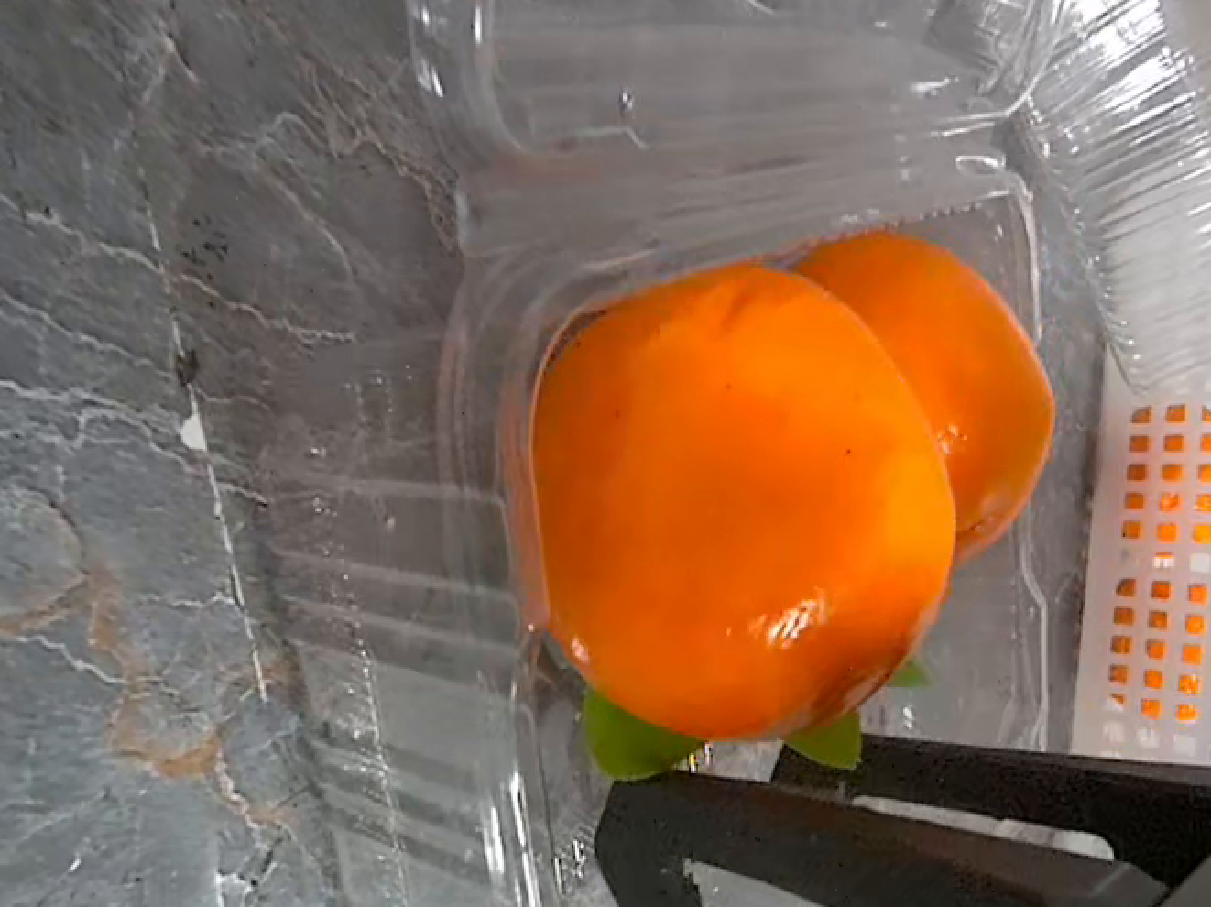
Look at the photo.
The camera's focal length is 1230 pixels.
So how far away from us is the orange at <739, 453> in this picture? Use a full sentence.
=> From the lens, the orange at <739, 453> is about 16.5 cm away.
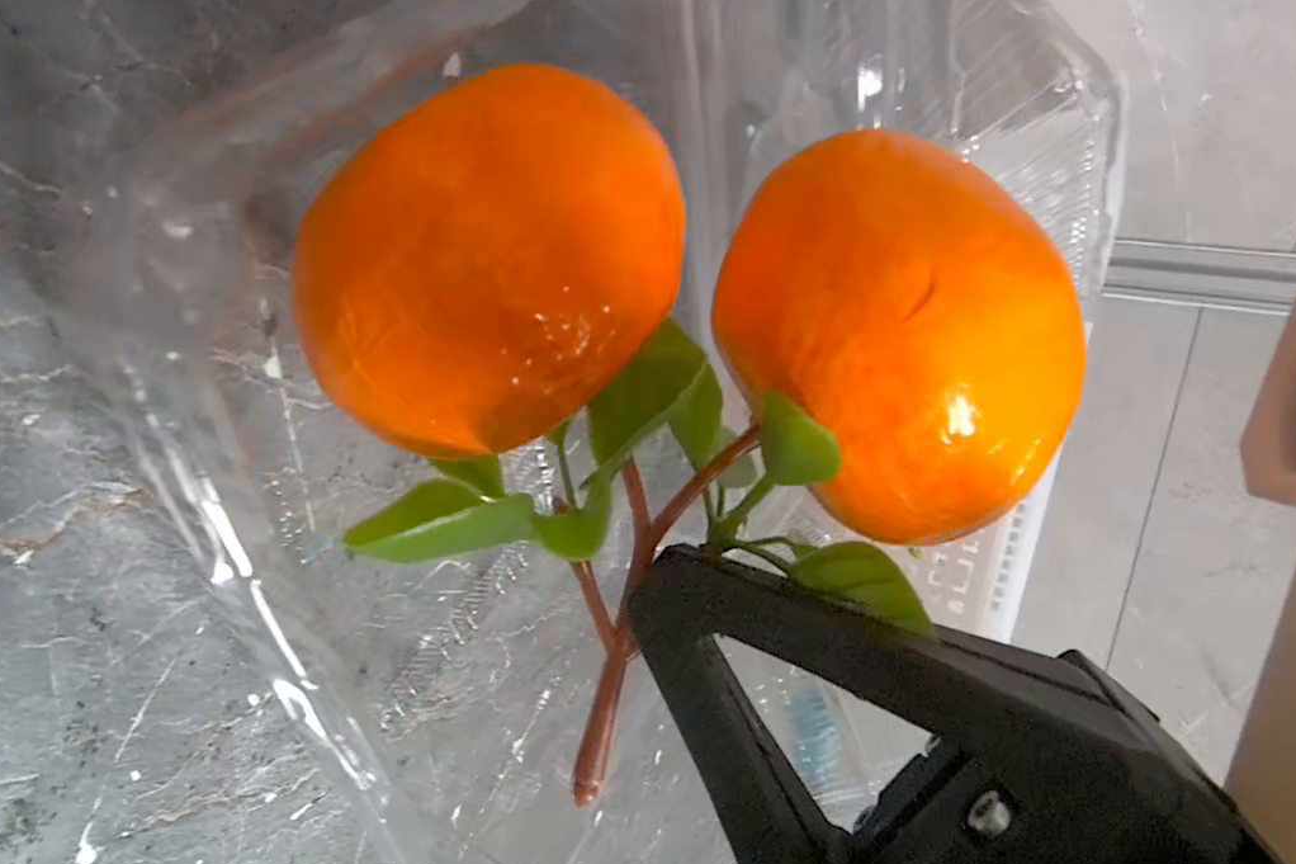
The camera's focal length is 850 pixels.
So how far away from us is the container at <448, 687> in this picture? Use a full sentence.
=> From the lens, the container at <448, 687> is about 24.5 cm away.
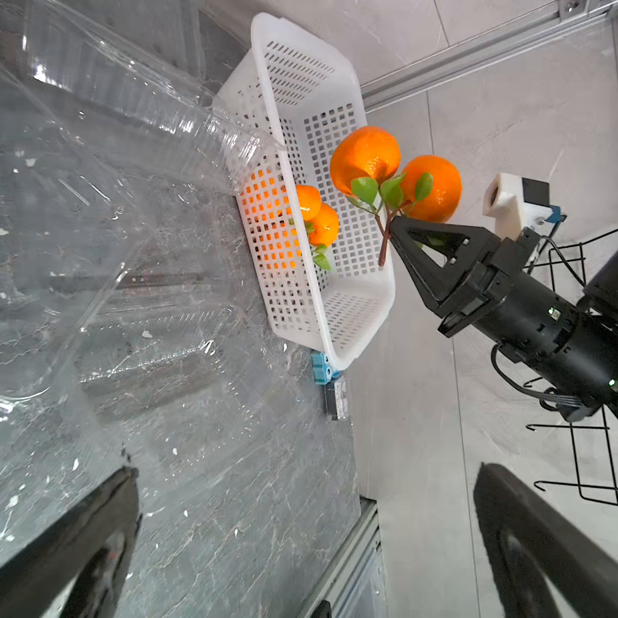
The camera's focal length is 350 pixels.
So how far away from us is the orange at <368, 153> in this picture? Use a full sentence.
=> From the lens, the orange at <368, 153> is about 30.3 cm away.
